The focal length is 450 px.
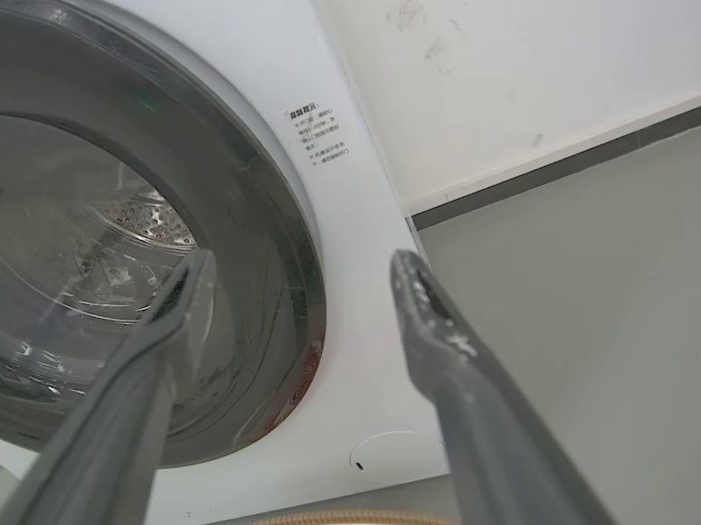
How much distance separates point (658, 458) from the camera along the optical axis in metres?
0.556

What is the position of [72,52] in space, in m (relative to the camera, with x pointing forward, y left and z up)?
(0.246, 0.168, 0.128)

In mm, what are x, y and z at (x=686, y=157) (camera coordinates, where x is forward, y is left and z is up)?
(916, -643, 203)

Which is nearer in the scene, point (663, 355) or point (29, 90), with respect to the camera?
point (29, 90)

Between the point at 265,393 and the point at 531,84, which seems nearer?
the point at 265,393

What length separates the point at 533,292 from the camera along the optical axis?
818 millimetres

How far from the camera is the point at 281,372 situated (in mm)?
409

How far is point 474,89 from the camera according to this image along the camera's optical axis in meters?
0.896

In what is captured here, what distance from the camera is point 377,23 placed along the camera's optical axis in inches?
32.19

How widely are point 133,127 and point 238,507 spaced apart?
0.588 m

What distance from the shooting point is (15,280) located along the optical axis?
1.480 feet

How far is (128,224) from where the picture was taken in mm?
423

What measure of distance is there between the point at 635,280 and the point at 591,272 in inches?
2.56

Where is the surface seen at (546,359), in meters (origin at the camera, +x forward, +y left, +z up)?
(0.711, -0.288, -0.143)

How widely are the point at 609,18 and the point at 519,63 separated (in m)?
0.159

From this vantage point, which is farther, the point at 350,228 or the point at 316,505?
the point at 316,505

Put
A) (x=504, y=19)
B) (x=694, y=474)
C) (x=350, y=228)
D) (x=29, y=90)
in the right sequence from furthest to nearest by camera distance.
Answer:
(x=504, y=19) > (x=694, y=474) > (x=350, y=228) > (x=29, y=90)

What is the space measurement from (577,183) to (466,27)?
16.01 inches

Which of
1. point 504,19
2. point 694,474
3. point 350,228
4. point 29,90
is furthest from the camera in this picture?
point 504,19

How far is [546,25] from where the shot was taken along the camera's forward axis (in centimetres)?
82.4

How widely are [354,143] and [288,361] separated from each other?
19.7 cm

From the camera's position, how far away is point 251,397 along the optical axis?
43.3 cm

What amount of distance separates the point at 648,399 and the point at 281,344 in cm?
49.4
